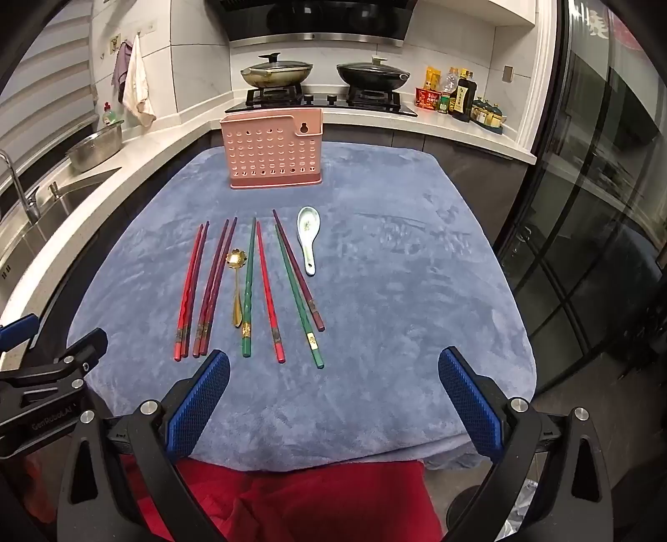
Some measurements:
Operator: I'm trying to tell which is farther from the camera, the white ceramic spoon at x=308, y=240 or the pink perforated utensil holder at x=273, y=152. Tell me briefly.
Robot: The pink perforated utensil holder.
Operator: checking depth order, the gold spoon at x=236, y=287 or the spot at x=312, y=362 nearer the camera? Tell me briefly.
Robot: The spot at x=312, y=362, by the look of it.
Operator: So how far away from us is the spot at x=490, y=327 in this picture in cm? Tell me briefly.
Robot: About 28.1 centimeters.
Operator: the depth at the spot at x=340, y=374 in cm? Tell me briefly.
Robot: 24.5 centimeters from the camera.
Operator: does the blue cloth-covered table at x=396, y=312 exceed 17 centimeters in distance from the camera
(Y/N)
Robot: Y
